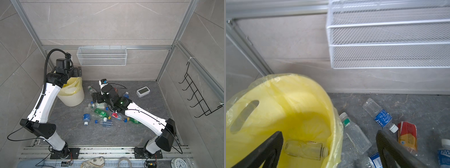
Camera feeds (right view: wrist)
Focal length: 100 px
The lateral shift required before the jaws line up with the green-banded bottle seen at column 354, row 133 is 10.6 centimetres right.
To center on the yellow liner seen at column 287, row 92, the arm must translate left.
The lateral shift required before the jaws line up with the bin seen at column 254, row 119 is 22.2 centimetres left.
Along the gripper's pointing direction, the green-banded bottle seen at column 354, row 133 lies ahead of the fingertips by 20.5 centimetres.
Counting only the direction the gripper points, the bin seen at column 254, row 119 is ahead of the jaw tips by 15.2 centimetres.
